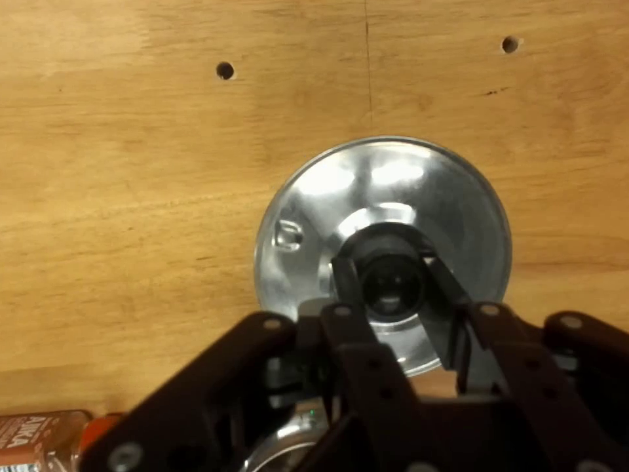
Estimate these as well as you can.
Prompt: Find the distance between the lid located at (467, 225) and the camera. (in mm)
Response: Depth: 172 mm.

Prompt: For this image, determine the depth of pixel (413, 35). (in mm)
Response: Estimated at 266 mm.

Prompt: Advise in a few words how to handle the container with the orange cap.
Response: Grip gently around its body.

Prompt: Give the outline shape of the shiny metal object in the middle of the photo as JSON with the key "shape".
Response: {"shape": "round"}

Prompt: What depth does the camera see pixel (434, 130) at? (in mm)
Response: Somewhere near 281 mm.

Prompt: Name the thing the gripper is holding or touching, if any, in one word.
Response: lid

